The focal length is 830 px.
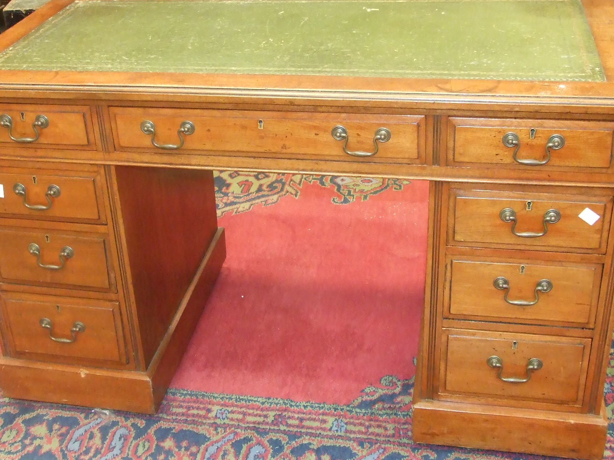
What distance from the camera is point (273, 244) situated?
296 cm

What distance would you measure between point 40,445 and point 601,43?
166 cm

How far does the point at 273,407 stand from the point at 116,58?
1.00 m

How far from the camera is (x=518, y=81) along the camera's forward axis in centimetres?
167

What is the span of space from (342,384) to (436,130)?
0.89 meters

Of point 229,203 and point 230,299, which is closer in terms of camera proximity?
point 230,299

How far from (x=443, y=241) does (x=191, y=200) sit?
94 cm

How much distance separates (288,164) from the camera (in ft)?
5.90

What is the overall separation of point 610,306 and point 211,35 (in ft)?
3.67

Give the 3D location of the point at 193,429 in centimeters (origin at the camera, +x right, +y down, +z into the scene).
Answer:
(-29, 52, 215)

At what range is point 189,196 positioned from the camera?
2467mm

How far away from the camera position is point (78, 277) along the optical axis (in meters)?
2.05

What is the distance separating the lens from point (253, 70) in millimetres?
1784

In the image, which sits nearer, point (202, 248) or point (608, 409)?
point (608, 409)

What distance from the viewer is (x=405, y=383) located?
2.30m

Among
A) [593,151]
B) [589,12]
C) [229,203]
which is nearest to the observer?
[593,151]

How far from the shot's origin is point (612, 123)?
63.9 inches

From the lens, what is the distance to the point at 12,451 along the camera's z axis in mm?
2093

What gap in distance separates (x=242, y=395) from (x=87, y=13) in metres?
1.14

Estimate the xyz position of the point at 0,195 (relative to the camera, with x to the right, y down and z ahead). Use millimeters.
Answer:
(-741, -82, 1967)

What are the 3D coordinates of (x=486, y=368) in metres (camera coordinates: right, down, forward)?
(0.42, 0.32, 1.97)

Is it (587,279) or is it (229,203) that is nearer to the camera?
(587,279)

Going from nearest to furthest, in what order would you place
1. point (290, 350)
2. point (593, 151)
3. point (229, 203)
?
point (593, 151) → point (290, 350) → point (229, 203)
